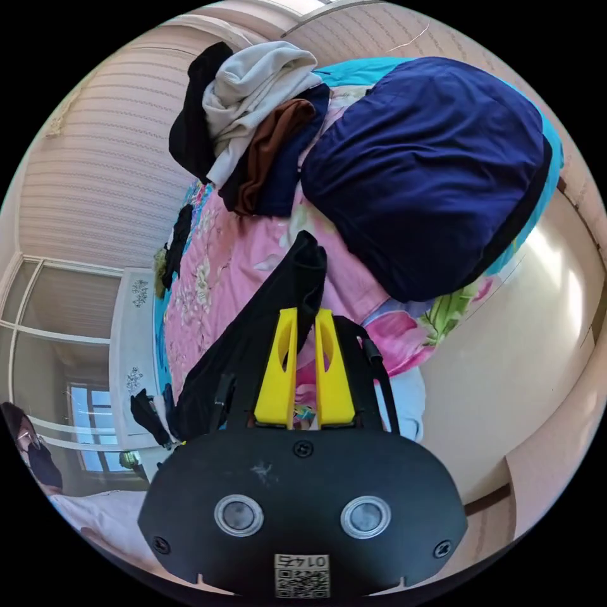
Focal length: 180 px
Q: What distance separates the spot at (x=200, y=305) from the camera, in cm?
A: 54.5 centimeters or so.
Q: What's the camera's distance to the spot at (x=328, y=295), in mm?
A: Somewhere near 231 millimeters.
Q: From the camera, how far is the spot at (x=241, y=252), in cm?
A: The camera is 36.4 centimeters from the spot at (x=241, y=252).
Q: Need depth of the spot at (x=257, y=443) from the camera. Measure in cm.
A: About 4.4 centimeters from the camera.
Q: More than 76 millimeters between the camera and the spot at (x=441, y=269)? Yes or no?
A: Yes
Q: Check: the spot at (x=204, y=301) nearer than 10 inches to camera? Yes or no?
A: No
